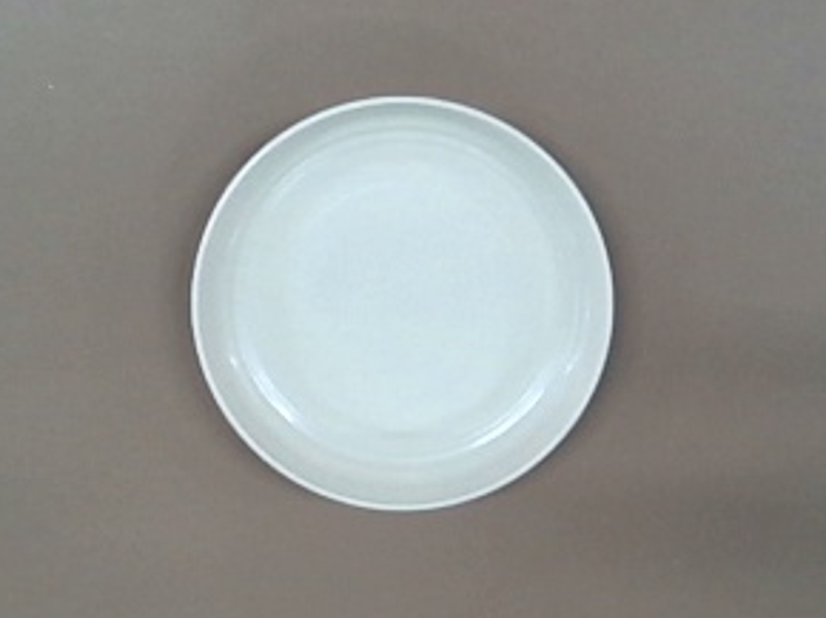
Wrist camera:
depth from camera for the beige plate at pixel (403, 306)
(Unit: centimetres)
53.8 cm.
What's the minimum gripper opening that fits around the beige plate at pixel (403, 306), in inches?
7.9 in.
